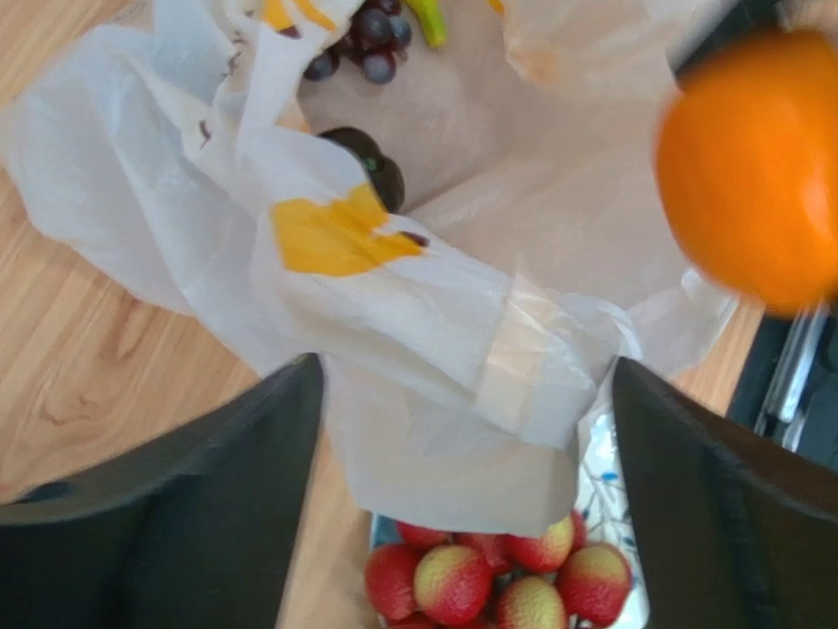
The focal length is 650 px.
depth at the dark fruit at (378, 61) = 38.2 cm
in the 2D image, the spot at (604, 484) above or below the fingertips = below
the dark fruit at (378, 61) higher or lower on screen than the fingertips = higher
